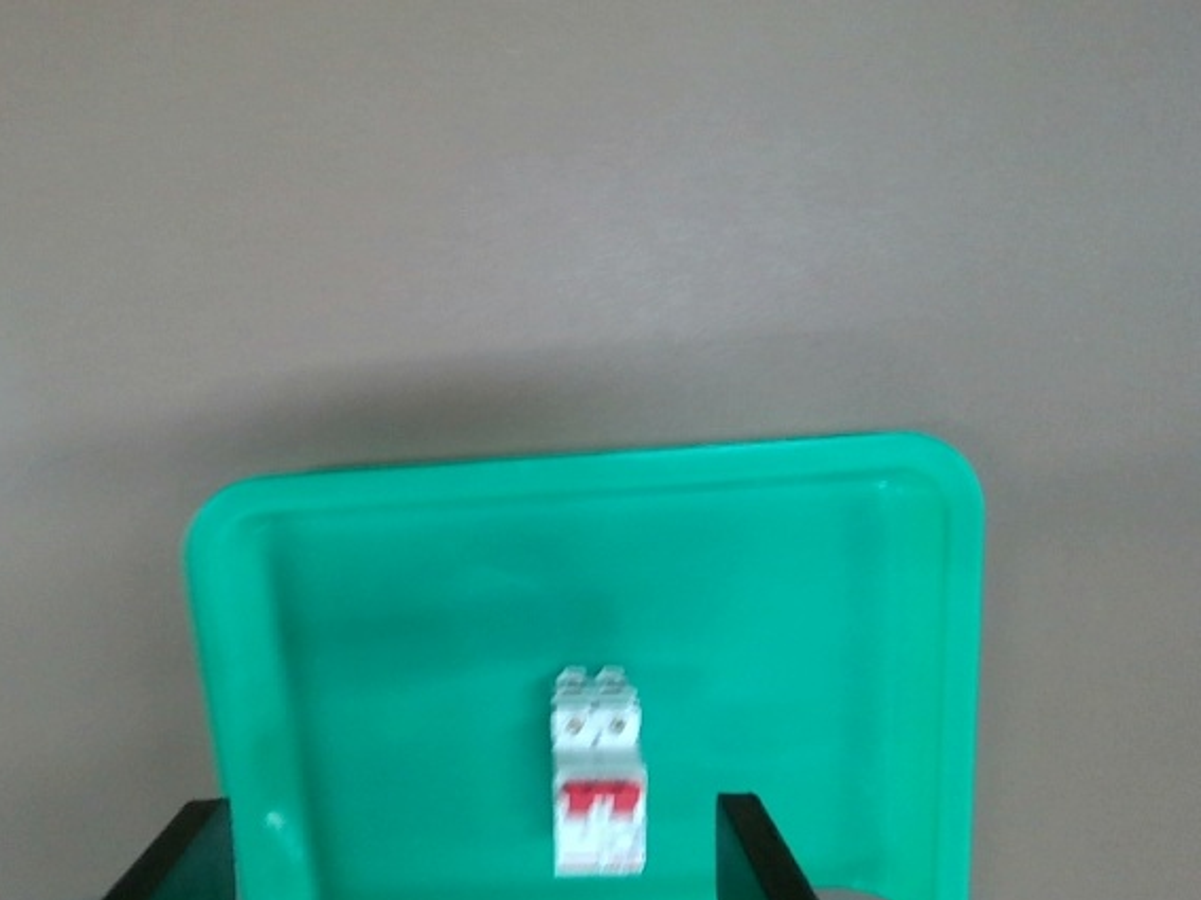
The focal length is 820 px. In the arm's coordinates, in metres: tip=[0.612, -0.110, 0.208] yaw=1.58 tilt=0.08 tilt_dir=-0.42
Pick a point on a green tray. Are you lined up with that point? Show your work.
Green tray: pixel (780, 591)
Where the gripper would land: (516, 554)
Error right in the picture ≈ 0.121 m
Error up in the picture ≈ -0.017 m
Picture right, in the arm's axes = (cos(yaw), sin(yaw)) = (cos(1.58), sin(1.58)) = (-0.009, 1.000)
Picture up, in the arm's axes = (-sin(yaw), cos(yaw)) = (-1.000, -0.009)
Move = error right × picture right + error up × picture up = 0.121 × (-0.009, 1.000) + (-0.017) × (-1.000, -0.009) = (0.016, 0.121) m
Target = tip + move = (0.612, -0.110) + (0.016, 0.121) = (0.628, 0.011) m
Distance to move = √(0.016² + 0.121²) = 0.122 m
Lined up (within 0.02 m)? 0.122 ≥ 0.02, so no
